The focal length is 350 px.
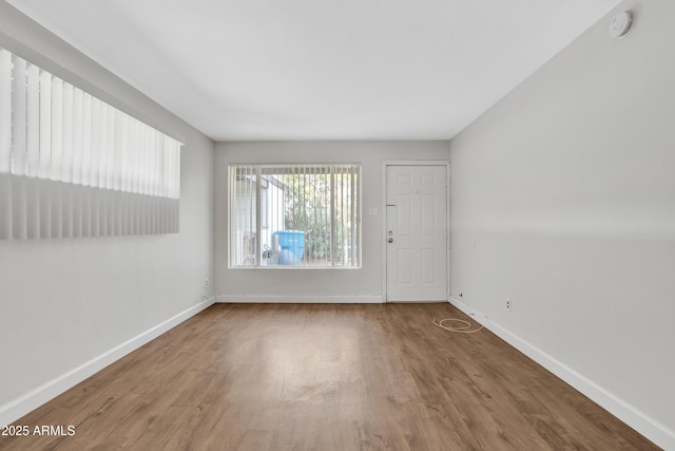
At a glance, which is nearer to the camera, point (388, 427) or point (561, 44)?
point (388, 427)

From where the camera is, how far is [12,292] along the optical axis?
2086 millimetres

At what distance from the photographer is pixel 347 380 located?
2.58 m

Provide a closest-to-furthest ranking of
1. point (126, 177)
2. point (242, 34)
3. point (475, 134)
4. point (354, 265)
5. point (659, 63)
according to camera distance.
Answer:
1. point (659, 63)
2. point (242, 34)
3. point (126, 177)
4. point (475, 134)
5. point (354, 265)

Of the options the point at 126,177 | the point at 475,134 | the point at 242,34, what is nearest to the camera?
the point at 242,34

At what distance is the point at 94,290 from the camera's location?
273cm

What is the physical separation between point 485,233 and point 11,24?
4.28 metres

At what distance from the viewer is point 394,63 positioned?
2803mm

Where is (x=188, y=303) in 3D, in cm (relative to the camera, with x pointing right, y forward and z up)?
(-184, 434, -96)

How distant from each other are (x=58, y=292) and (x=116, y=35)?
5.87 feet

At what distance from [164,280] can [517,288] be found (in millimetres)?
3541

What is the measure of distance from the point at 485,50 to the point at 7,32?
3073 millimetres

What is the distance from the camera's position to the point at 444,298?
5195 millimetres

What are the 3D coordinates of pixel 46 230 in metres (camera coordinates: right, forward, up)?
(-1.85, 2.24, -0.03)

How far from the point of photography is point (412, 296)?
518 centimetres

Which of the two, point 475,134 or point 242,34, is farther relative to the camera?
point 475,134

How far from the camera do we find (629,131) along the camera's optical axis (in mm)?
2049

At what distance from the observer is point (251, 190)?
5.24 metres

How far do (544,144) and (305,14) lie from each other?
2.11 metres

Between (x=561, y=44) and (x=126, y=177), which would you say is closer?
(x=561, y=44)

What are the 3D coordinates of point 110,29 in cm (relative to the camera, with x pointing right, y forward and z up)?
(-150, 232, 129)

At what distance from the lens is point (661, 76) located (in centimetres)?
185

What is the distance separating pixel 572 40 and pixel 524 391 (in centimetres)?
248
